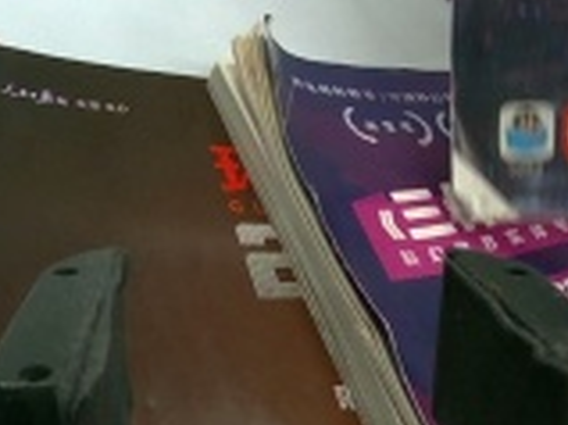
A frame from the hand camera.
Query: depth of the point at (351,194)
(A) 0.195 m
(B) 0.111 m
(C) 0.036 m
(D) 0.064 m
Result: A
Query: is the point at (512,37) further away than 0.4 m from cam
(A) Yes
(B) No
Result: B
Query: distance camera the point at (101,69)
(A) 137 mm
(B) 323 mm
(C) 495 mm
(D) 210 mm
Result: D
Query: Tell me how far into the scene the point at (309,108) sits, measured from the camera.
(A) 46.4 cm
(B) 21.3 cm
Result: B
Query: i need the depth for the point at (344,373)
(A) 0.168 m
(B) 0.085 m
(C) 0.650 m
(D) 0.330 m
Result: A
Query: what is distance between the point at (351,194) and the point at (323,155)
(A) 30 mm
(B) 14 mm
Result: B
